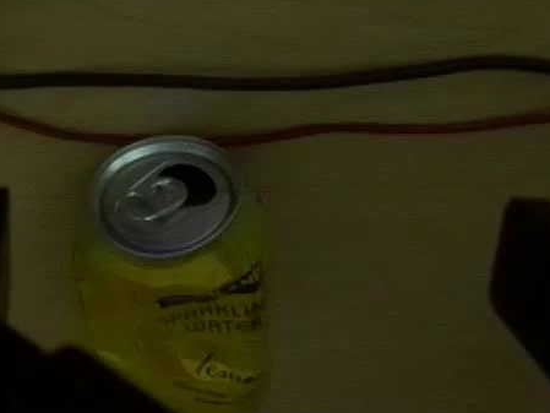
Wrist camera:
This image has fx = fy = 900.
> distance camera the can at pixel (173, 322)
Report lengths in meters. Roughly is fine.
~0.33 m
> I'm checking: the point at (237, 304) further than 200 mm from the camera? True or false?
true
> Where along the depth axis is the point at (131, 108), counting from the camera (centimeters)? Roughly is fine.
~31 cm
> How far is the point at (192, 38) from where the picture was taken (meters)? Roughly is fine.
~0.30 m
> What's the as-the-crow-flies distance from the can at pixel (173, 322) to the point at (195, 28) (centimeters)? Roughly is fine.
~11 cm
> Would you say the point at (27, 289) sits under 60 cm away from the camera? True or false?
true
